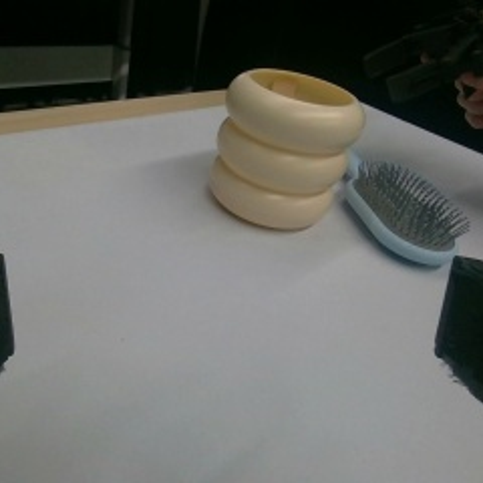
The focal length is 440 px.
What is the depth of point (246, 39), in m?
1.580
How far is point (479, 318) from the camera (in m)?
0.077
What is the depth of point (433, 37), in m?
0.402
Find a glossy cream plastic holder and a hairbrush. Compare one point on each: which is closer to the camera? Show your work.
Glossy cream plastic holder: pixel (290, 129), depth ≈ 29.0 cm
Hairbrush: pixel (417, 224), depth ≈ 34.1 cm
Comparison: 29.0 < 34.1
Closer to the camera: glossy cream plastic holder
